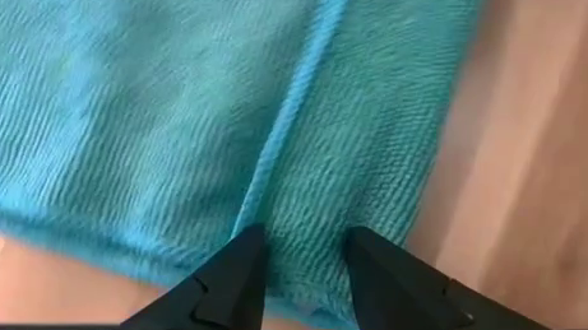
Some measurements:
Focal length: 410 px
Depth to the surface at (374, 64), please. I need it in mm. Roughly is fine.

120 mm

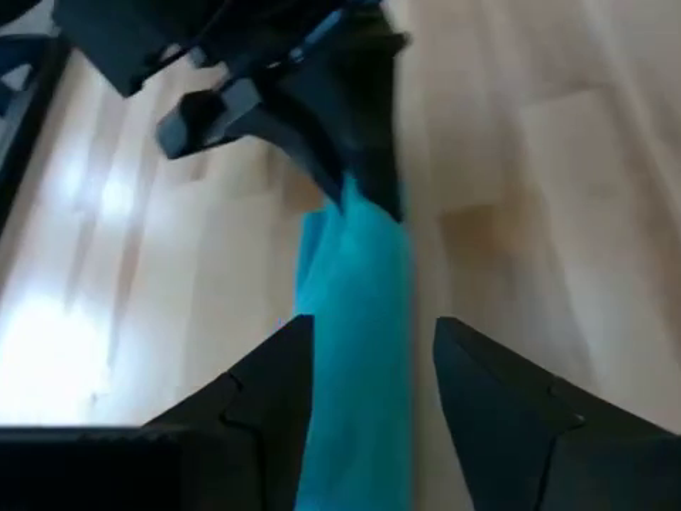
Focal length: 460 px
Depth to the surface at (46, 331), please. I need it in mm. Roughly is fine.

275 mm

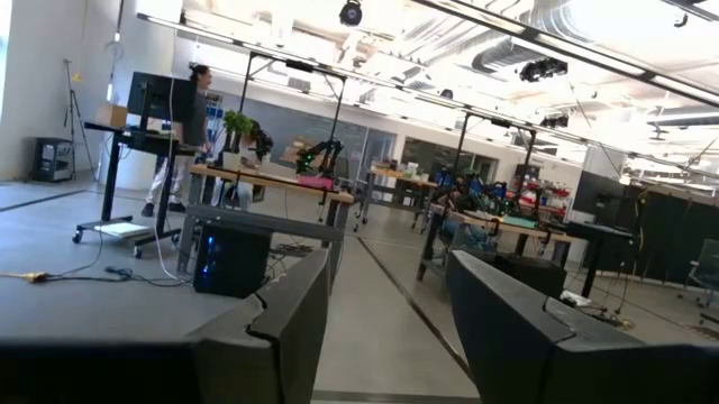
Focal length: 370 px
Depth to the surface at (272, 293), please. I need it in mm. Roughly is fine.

74 mm

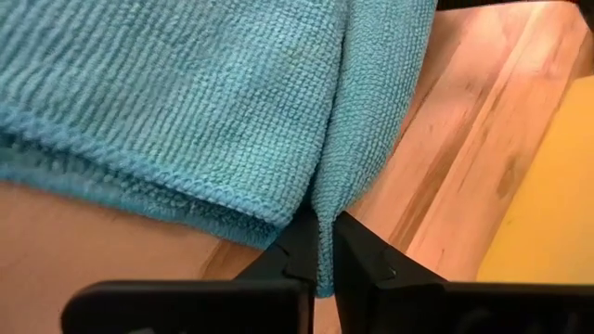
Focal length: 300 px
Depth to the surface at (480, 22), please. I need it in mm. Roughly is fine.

158 mm

